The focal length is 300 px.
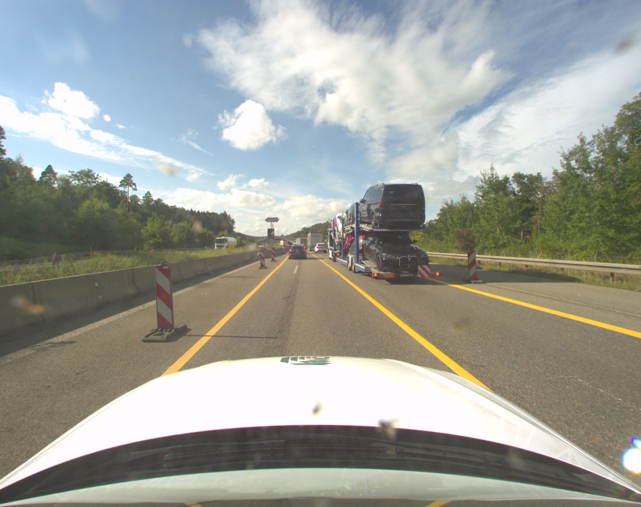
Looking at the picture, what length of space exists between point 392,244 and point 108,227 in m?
39.6

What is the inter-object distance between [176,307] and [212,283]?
6822mm

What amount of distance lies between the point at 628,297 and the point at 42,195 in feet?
236

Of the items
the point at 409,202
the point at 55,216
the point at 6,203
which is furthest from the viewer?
the point at 55,216

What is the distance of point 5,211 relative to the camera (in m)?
37.0

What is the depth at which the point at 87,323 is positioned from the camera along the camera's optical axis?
5765 millimetres

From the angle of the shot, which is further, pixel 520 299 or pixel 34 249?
pixel 34 249

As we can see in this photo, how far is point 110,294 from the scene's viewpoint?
7.95 metres

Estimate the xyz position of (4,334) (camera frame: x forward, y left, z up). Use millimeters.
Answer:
(4972, 5546, -1399)

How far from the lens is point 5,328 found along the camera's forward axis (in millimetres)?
4984

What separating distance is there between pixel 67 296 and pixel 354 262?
1204 cm

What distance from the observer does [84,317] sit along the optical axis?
21.1 ft

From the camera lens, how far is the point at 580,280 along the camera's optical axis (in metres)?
11.9

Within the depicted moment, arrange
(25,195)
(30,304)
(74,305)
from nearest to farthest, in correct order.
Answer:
1. (30,304)
2. (74,305)
3. (25,195)

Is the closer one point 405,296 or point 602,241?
point 405,296

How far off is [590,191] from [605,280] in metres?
15.3

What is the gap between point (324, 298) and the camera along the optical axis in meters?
8.52

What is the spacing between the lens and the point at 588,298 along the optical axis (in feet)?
27.6

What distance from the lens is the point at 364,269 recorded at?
42.9 feet

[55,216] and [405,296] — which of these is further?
[55,216]

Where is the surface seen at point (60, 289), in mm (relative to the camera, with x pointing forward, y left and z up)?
(6382, 5825, -791)

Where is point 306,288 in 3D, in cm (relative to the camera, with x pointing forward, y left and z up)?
(1042, 52, -117)

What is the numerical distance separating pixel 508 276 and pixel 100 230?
42683mm
